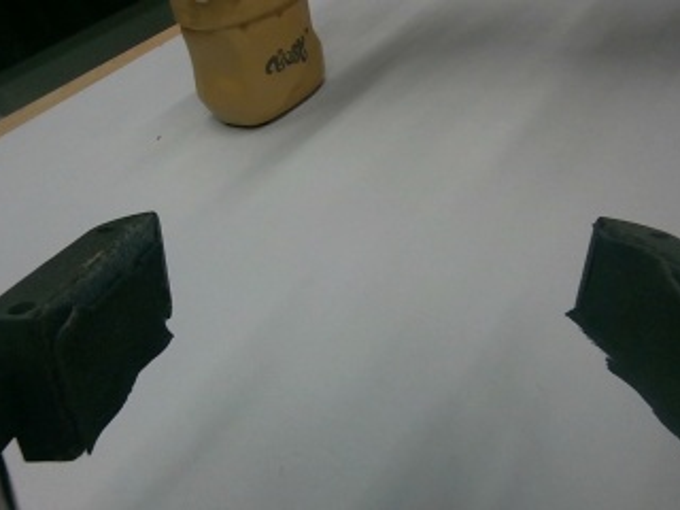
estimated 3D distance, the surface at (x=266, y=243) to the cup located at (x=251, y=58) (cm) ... 11.5
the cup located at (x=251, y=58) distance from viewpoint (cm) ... 25.5
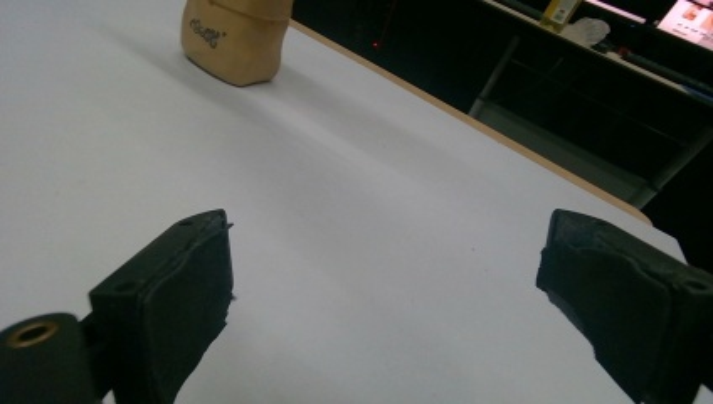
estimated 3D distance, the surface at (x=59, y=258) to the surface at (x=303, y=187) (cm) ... 12.6
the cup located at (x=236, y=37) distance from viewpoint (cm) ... 28.0
